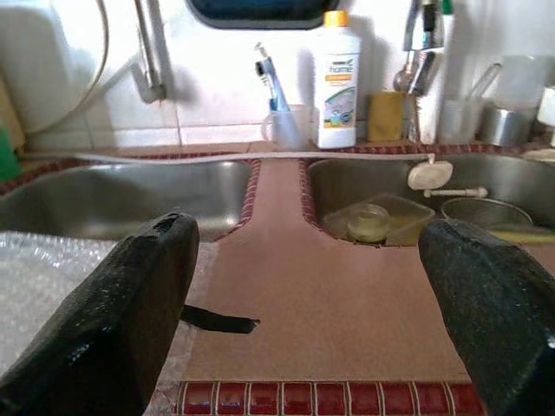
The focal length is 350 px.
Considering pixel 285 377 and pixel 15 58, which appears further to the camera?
pixel 15 58

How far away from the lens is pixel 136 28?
24.19 inches

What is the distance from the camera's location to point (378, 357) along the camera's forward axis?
232 millimetres

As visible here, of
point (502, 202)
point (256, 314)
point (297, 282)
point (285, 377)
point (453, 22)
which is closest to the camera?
point (285, 377)

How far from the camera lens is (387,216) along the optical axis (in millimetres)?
466

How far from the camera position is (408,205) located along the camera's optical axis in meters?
0.633

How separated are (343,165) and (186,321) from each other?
444mm

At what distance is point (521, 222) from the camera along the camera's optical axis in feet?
1.891

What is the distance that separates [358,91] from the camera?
2.215 ft

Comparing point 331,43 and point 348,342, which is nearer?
point 348,342

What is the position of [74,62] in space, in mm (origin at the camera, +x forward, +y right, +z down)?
(666, -395, -270)

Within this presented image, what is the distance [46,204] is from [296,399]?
0.618 meters

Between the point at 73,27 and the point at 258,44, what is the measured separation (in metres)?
0.368

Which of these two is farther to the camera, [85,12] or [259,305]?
[85,12]

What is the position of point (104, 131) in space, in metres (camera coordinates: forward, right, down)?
(0.722, -0.364, -0.149)

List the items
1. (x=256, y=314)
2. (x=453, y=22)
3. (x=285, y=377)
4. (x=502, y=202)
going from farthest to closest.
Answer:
(x=502, y=202), (x=453, y=22), (x=256, y=314), (x=285, y=377)

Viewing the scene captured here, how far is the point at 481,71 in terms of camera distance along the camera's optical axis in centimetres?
65.9

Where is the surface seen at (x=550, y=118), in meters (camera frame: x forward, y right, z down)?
(0.590, 0.466, -0.144)

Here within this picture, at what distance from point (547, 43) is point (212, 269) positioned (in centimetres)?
73.7

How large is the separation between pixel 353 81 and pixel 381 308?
0.445m

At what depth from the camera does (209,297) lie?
0.289 m

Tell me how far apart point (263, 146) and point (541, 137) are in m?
0.521

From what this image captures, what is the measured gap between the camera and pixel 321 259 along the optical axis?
338mm
